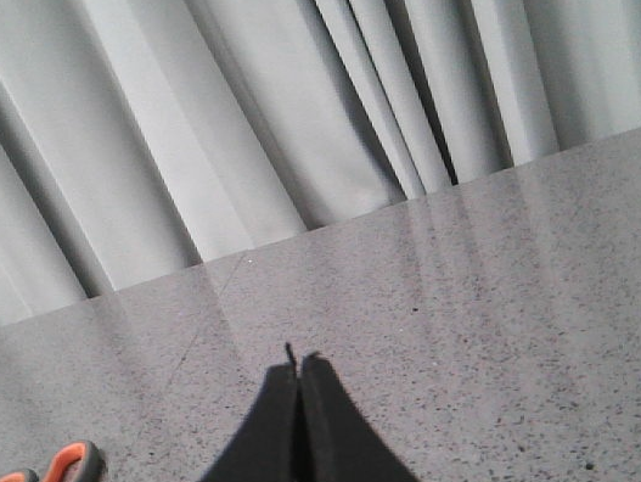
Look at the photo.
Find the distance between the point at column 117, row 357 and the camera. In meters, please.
About 0.50m

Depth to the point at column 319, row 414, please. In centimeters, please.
About 9cm

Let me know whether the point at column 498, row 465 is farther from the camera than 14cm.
Yes

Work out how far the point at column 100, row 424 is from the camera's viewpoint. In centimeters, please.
About 40cm

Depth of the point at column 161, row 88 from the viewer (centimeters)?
About 61cm

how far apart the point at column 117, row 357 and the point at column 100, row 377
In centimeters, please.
About 3cm

